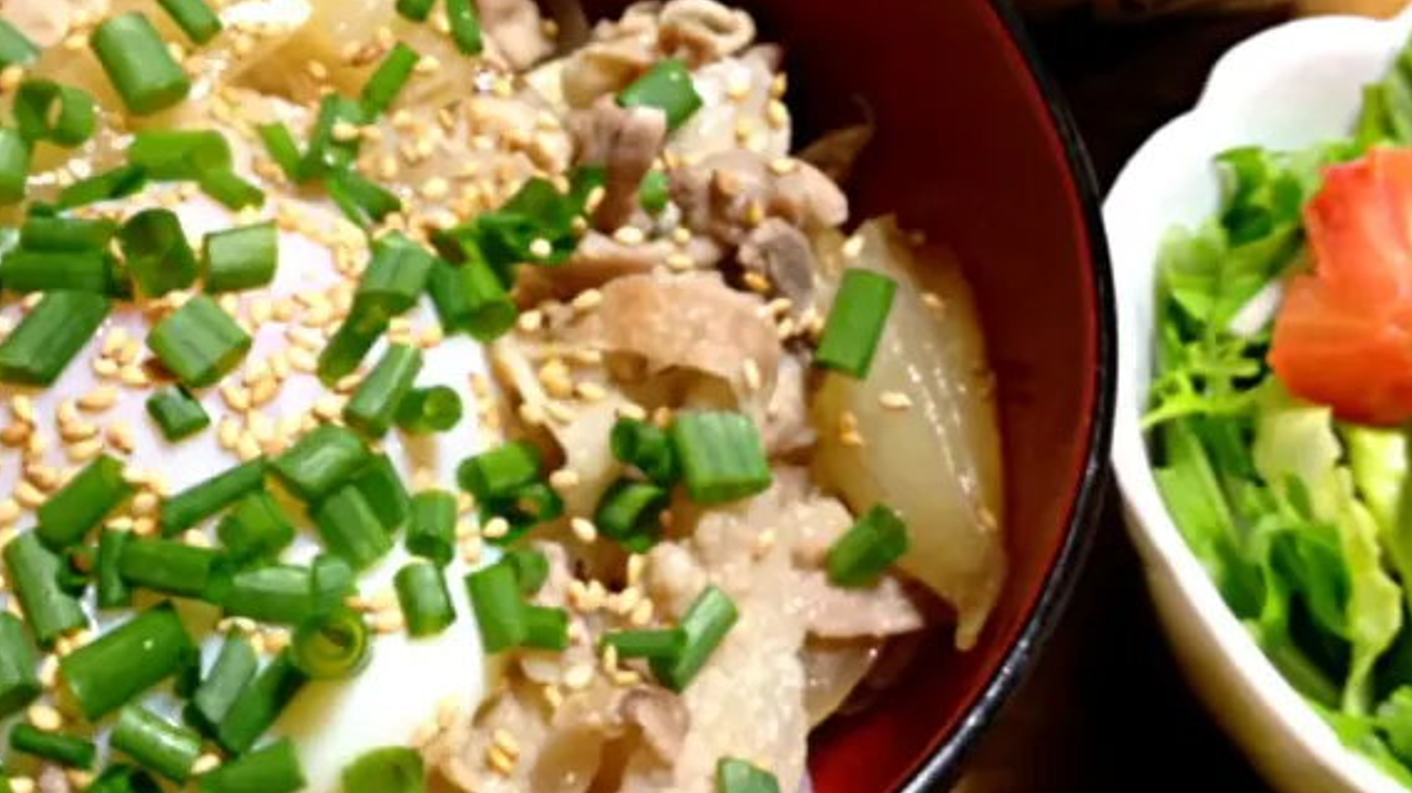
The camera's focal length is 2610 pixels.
d(point [406, 513], the chopped tomato near [1370, 297])	10 centimetres
est. distance point [662, 627] to point [227, 155]	6 centimetres
camera depth of the chopped tomato near [1370, 297]	26 centimetres
distance from camera to point [662, 627]	23 centimetres
